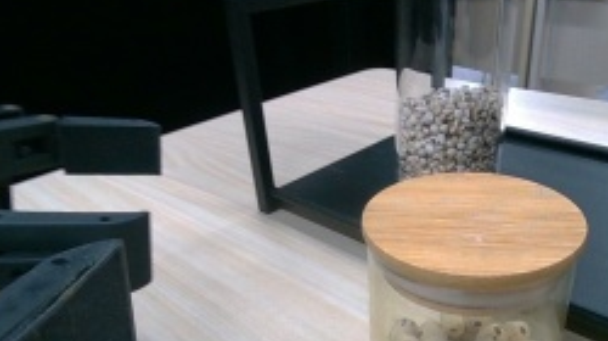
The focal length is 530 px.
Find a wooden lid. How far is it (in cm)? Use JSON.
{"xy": [482, 232], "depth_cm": 17.7}
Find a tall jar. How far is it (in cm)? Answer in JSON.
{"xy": [456, 42], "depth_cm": 28.7}
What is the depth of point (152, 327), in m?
0.265
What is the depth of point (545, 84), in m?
1.902
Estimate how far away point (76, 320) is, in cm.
7.8
